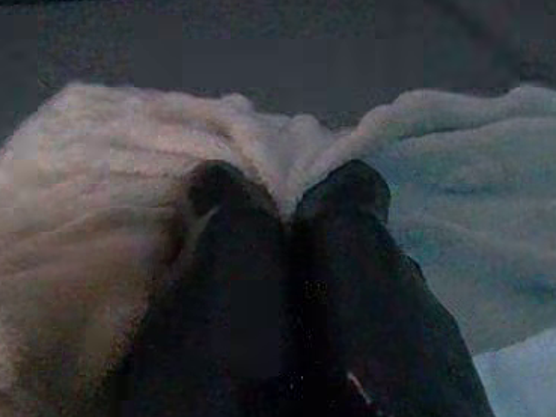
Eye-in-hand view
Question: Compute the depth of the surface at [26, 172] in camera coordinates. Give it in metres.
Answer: Approximately 0.113 m.

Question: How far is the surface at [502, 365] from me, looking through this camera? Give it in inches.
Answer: The depth is 3.6 in.

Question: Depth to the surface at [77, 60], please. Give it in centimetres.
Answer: That's 50.0 cm.

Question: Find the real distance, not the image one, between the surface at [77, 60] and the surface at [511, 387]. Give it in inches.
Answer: About 18.9 in, straight-line.

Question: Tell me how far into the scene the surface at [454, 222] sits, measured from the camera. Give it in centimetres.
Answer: Approximately 11.4 cm.

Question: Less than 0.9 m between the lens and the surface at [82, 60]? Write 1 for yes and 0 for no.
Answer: 1

